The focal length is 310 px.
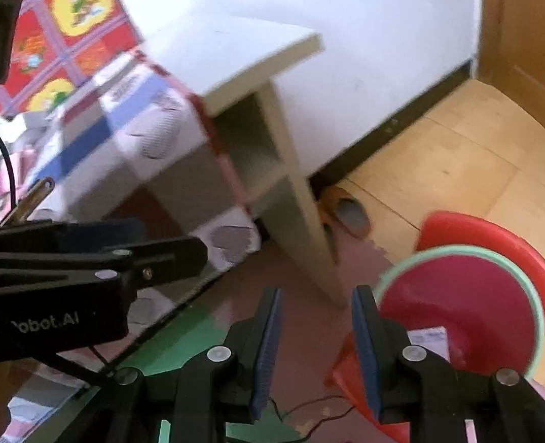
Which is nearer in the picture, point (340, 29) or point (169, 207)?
point (169, 207)

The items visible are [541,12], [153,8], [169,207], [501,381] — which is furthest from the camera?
[541,12]

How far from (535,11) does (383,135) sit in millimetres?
891

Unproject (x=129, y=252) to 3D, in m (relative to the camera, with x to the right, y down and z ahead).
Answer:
(-0.053, 0.012, 0.107)

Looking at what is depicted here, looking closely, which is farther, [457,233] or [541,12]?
[541,12]

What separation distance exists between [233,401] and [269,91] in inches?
12.52

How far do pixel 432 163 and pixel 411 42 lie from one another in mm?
468

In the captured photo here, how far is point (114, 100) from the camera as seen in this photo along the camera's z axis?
330 mm

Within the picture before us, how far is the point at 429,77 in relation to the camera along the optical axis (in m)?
1.098

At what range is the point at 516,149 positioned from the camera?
950 mm

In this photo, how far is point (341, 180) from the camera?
1132 millimetres

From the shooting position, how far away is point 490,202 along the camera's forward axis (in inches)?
34.65

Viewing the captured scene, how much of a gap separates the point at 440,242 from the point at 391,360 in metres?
0.416

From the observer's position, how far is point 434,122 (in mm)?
1162

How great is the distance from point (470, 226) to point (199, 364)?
434mm

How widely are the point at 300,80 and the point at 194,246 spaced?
765 mm

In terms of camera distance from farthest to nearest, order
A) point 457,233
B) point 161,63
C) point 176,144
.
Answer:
point 457,233 > point 161,63 > point 176,144

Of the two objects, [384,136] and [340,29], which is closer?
[340,29]

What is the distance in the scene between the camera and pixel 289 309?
0.917 metres

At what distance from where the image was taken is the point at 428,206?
956 mm

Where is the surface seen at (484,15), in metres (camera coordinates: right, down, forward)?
(0.941, -0.971, 0.962)

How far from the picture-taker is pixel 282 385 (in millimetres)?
795

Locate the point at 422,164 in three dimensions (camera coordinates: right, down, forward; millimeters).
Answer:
(554, -216, 1060)
